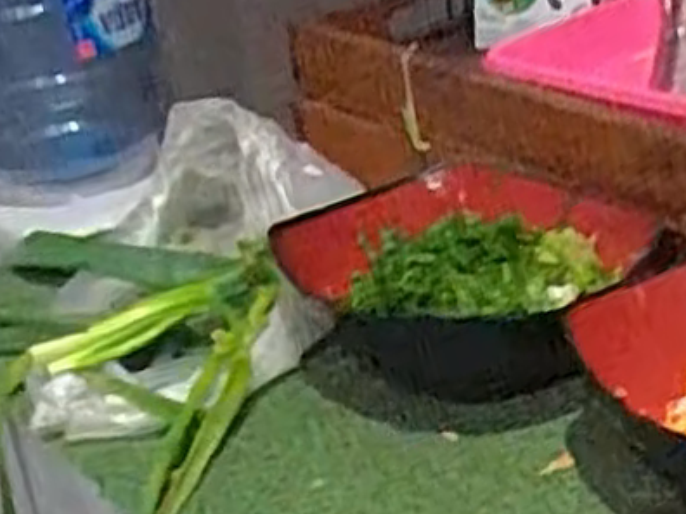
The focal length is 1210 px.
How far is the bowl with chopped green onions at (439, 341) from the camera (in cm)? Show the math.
Edge pixels: (271, 246), (658, 227)
Physical size ≈ 21.4 cm
Size in pixels = √((658 - 271)² + (246 - 227)²) = 387 px
Distance = focal length · physical size / size in pixels = 1210 · 21.4 / 387 = 66.9 cm
